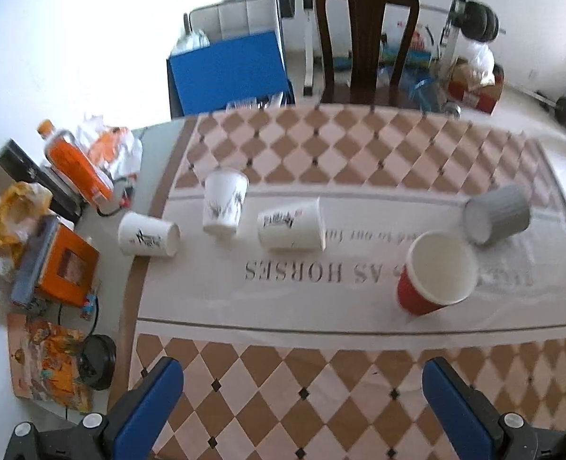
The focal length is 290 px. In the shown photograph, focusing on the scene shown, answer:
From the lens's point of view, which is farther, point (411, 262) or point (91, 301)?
point (91, 301)

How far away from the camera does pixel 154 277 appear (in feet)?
1.47

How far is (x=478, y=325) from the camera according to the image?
345 mm

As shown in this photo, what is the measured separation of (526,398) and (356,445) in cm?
28.7

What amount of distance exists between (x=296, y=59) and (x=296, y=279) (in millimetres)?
2293

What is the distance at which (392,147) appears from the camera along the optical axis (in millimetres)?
532

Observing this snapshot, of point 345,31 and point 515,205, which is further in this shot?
point 345,31

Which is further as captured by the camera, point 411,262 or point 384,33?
point 384,33

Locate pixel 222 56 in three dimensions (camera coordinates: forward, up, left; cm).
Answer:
(100.3, 70.6, 24.7)

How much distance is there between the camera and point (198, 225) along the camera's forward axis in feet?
1.59

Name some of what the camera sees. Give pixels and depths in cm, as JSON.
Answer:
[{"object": "red cup", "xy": [433, 273], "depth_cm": 29.7}, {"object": "tipped grey cup", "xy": [495, 219], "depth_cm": 35.2}]

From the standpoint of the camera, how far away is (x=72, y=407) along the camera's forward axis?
0.33 m

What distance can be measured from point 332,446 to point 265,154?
0.50 meters

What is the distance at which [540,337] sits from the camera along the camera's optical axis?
0.31 m

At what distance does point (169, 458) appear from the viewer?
29.7cm

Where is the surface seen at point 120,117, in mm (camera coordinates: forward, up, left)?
(740, 357, 491)

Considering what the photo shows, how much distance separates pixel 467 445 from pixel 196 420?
1.240ft

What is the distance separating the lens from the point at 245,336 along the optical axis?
0.38 m
